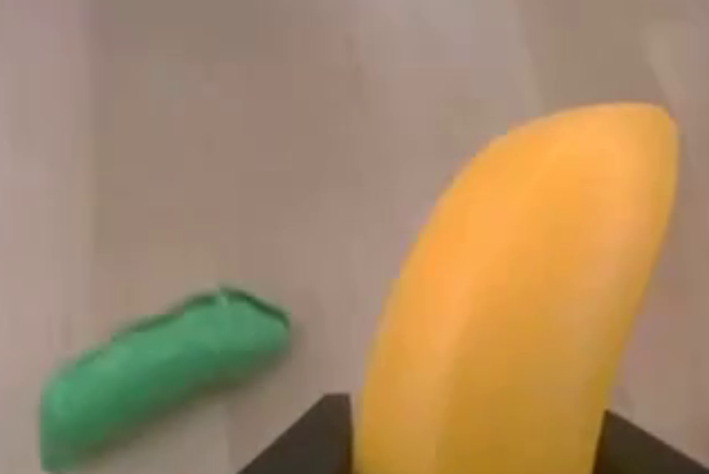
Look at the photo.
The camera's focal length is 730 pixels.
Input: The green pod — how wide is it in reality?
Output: 3.2 cm
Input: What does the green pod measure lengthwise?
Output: 8.6 cm
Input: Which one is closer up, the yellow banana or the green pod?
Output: The yellow banana
